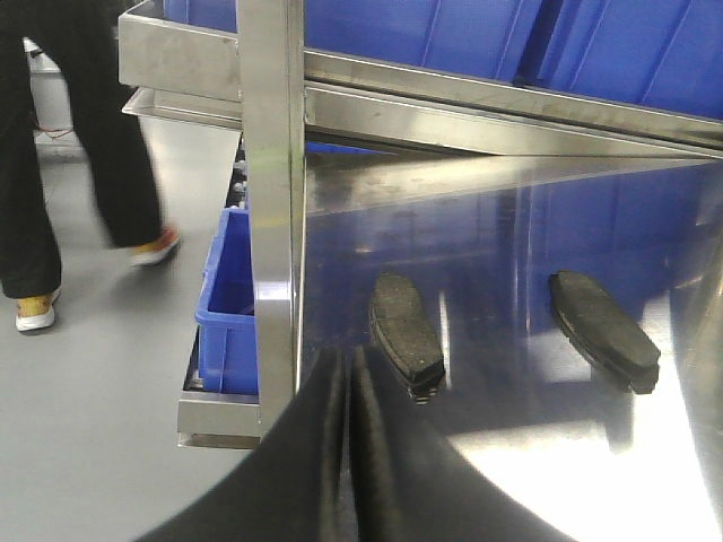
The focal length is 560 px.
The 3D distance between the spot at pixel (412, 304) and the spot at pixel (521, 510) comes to 296 mm.
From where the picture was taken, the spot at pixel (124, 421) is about 1267 mm away.
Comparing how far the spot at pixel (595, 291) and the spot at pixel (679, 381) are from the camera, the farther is the spot at pixel (595, 291).
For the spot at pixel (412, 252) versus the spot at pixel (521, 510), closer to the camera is the spot at pixel (521, 510).
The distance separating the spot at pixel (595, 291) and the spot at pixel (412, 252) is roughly 134 mm.
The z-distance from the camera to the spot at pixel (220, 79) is 607 mm.
